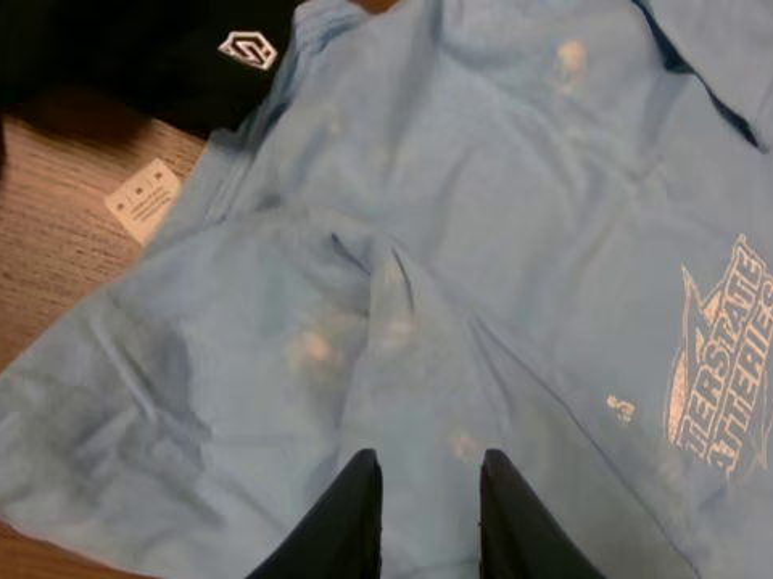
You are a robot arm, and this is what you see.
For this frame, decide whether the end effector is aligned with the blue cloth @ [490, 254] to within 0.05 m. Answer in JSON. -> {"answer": true}
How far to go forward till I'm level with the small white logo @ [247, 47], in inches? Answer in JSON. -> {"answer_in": 5.5}
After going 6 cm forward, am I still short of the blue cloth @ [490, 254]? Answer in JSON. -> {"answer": true}
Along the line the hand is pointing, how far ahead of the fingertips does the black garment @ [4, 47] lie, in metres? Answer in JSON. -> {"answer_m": 0.100}
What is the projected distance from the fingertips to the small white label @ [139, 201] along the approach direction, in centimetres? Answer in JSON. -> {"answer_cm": 11.7}
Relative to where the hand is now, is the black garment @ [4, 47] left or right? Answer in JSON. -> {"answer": "left"}
